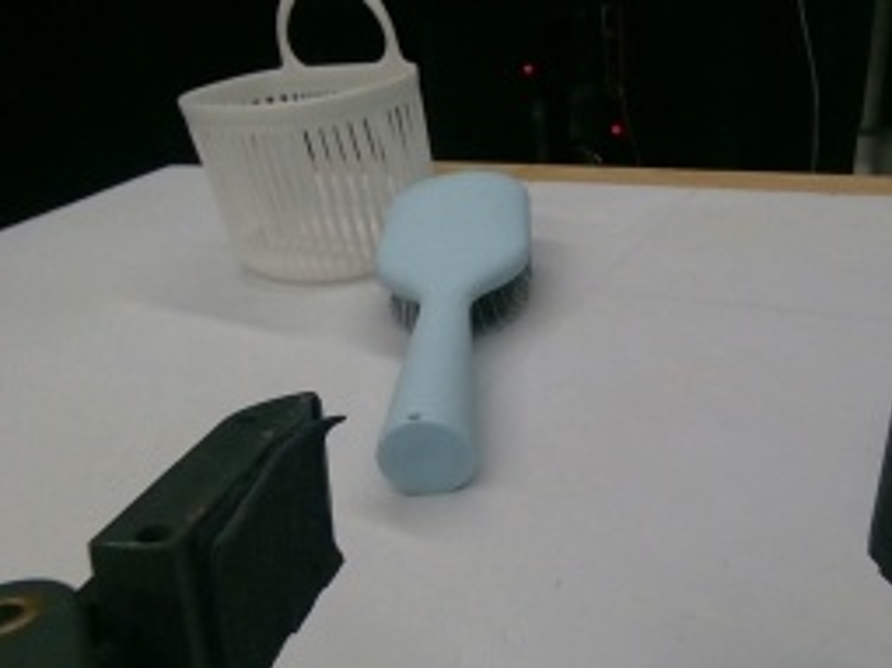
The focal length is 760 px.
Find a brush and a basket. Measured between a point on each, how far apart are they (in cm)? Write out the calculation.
Brush: pixel (456, 229), depth ≈ 33.5 cm
Basket: pixel (309, 131), depth ≈ 35.8 cm
Offset across the image ≈ 8.9 cm
Depth offset = 35.8 − 33.5 = 2.3 cm
Straight-line distance = √(offset across the image² + depth offset²) = √(8.9² + 2.3²) = 9.2 cm
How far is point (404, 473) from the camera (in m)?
0.236
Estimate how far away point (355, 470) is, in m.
0.262
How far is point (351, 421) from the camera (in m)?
0.289
